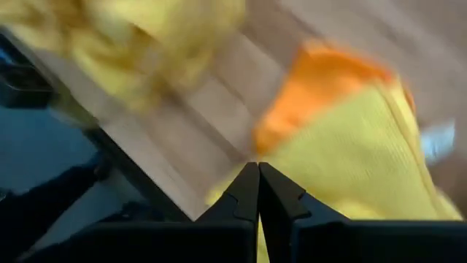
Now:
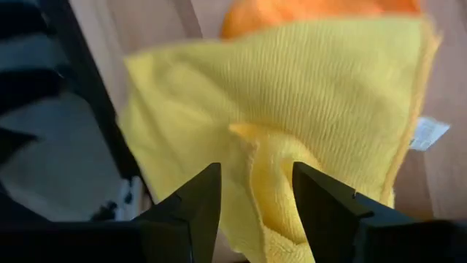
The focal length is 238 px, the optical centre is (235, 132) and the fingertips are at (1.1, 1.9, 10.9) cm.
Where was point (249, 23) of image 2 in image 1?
[271, 139]
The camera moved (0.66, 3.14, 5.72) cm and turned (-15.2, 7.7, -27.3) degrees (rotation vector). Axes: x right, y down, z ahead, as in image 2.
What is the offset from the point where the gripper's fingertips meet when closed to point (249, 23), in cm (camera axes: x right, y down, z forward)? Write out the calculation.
Same point in image 1: (271, 139)
Lens distortion: small
With the camera's turn undone = (271, 139) rotated by (15.2, -7.7, 27.3) degrees = (248, 86)
Shift in y = 86 - 23 = 63 px
Pixels from centre = 86 - 132 = -46 px
Depth = (focal length · move down - pixels from centre · move ahead) / shift = (238 · 3.14 - (-46) · 5.72) / 63 = (747.32 - (-263.12)) / 63 = 1010.44 / 63 = 16.0 cm
Right of the camera = (x - centre x) · depth / focal length = (249 - 235) · 16.0 / 238 = 0.9 cm
Down from the camera = (y - centre y) · depth / focal length = (23 - 132) · 16.0 / 238 = -7.3 cm
Offset = (right, down, depth) - fingertips = (0.9, -7.3, 16.0) - (1.1, 1.9, 10.9) = (-0.2, -9.2, 5.1) cm
Between the fingers? no
